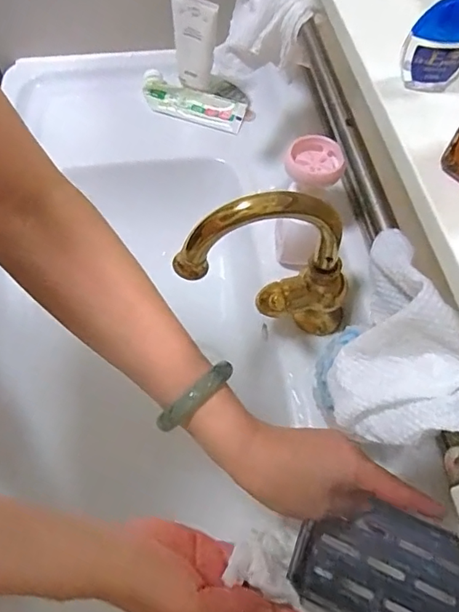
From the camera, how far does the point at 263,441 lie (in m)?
0.35

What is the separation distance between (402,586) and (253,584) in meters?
0.10

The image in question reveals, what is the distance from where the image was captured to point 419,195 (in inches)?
10.15

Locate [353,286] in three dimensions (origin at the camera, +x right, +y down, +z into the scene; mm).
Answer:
(143, -25, 582)

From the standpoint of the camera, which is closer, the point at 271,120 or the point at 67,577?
the point at 67,577

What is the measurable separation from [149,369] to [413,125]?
0.23 m

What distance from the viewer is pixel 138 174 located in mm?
773

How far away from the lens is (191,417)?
0.34 meters

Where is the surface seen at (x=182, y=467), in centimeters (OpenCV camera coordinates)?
(-5.6, 18.5, 60.4)

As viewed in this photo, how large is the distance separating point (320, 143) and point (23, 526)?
0.45 meters

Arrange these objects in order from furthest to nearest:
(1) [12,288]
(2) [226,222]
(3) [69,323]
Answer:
(1) [12,288] → (2) [226,222] → (3) [69,323]

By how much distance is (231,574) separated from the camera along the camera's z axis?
14.36 inches

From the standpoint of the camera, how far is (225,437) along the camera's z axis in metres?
0.34

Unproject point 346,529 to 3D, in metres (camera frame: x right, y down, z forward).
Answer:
(0.085, 0.161, 0.389)

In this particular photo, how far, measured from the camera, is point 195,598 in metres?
0.33

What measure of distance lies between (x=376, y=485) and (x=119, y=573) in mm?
177

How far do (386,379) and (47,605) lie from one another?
37.6 cm

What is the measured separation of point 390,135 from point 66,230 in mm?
218

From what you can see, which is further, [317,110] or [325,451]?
[317,110]

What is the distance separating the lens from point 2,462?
0.52 metres

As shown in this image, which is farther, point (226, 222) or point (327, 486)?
point (226, 222)

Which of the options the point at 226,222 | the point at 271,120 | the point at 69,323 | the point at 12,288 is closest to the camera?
the point at 69,323

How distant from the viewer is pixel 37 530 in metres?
0.35
